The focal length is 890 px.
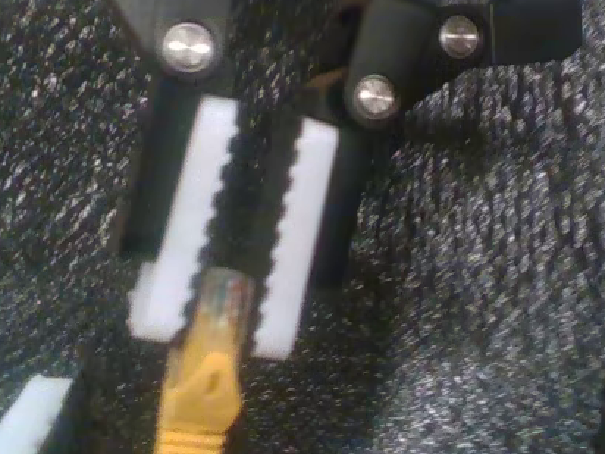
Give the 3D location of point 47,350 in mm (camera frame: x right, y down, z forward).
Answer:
(-115, 55, 417)

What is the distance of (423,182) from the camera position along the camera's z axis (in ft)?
1.376

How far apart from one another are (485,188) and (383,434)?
122 millimetres

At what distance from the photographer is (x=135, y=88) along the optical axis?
429 millimetres

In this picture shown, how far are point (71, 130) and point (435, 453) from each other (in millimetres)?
225

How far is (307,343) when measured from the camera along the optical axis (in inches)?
16.28

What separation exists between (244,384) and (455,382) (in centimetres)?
9.6

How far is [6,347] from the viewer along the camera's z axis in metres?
0.418

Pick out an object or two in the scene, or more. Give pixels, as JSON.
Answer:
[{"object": "cable", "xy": [194, 415]}]

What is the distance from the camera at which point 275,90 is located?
425mm

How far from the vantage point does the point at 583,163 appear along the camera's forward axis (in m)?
0.417

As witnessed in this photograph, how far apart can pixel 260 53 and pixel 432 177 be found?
101 millimetres

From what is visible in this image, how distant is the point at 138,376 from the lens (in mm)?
413

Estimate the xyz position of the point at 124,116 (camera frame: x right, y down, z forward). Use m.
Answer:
(-0.084, -0.052, 0.428)

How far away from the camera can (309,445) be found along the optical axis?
1.336ft
